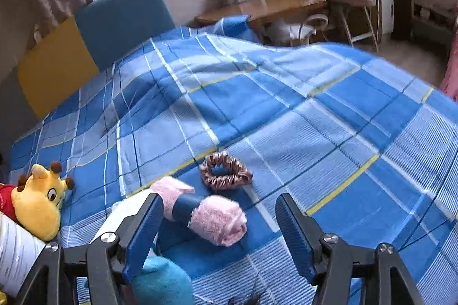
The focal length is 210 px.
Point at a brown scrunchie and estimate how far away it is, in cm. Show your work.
Pixel: (239, 176)
Edges: (214, 190), (235, 157)
Size in pixels = √((235 - 214)² + (190 - 157)²) = 39 px
True size ≈ 4.8 cm
Depth = focal length × true size / size in pixels = 210 × 4.8 / 39 = 25.8 cm
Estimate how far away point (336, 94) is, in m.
0.308
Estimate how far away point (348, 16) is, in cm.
127.4
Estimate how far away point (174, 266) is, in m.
0.158
